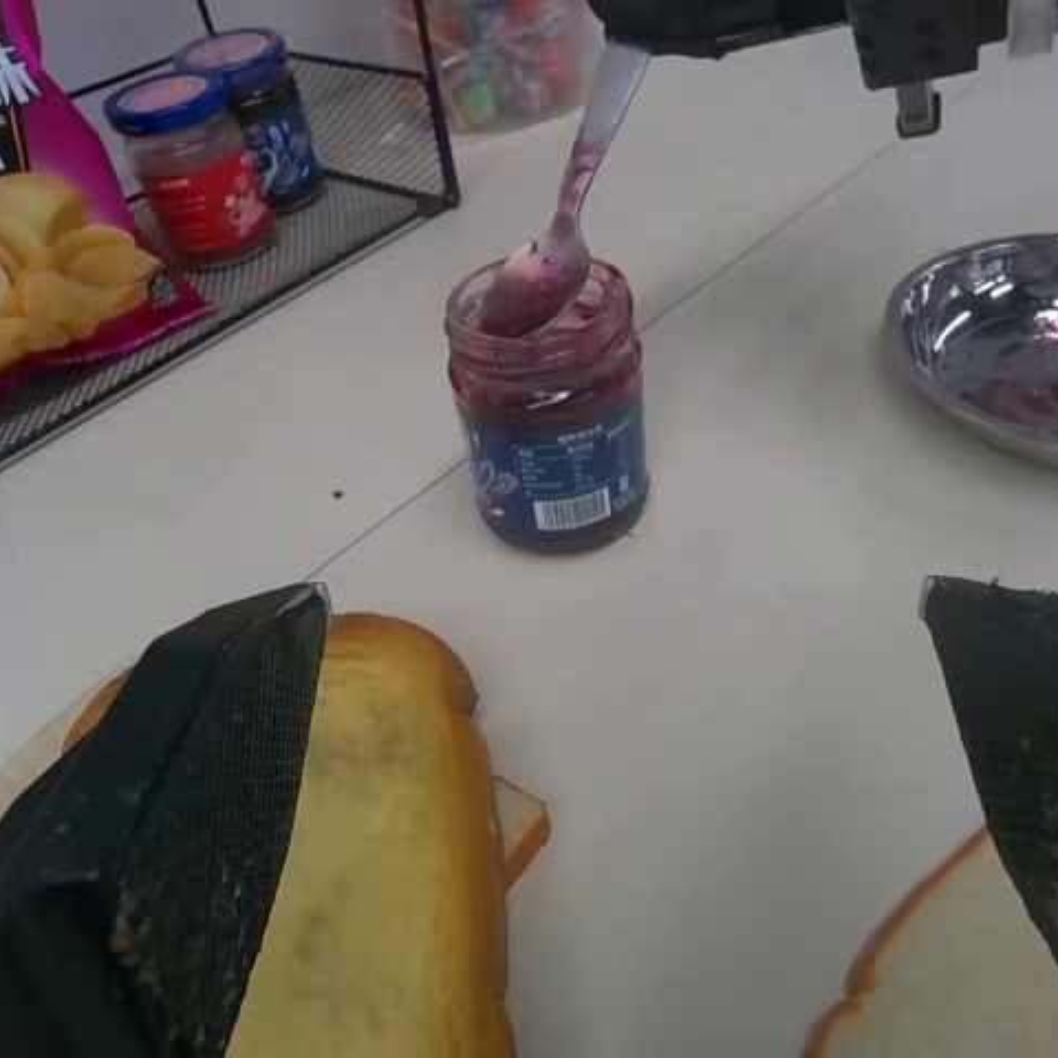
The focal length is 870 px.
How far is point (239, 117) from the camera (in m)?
0.442
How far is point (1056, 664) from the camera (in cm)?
7.7
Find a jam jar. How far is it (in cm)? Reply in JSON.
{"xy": [545, 397], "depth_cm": 23.5}
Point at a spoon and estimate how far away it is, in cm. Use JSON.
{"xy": [536, 285], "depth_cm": 24.1}
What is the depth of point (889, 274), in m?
0.373
